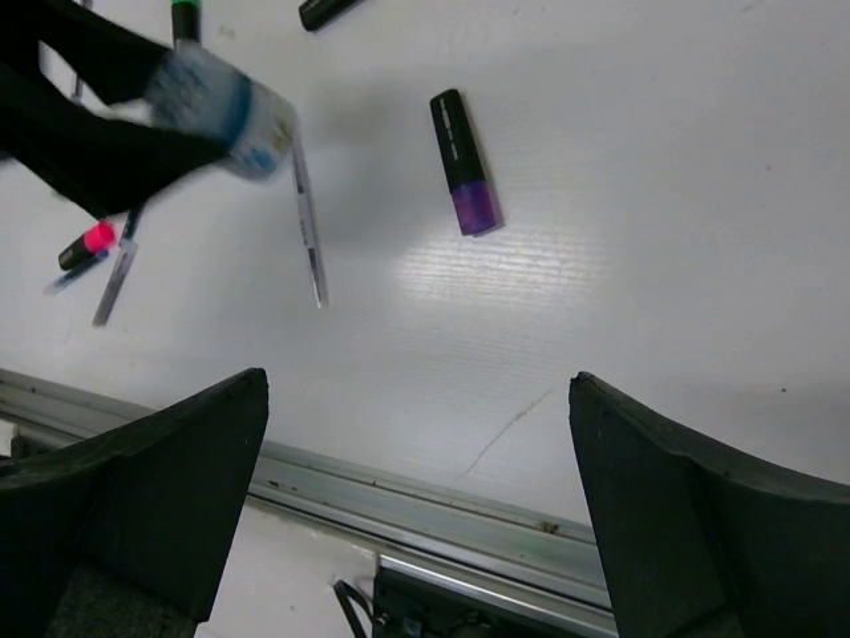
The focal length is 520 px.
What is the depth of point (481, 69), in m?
0.37
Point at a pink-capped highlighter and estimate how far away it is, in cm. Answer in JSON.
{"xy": [83, 246], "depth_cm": 60.4}
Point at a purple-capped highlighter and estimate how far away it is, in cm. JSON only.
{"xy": [461, 162], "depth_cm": 36.6}
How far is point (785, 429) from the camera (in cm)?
28.8
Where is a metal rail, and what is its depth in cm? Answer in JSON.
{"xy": [438, 492], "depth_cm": 40.0}
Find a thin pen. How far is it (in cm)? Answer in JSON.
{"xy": [307, 219], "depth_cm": 45.1}
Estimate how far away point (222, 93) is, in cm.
30.6
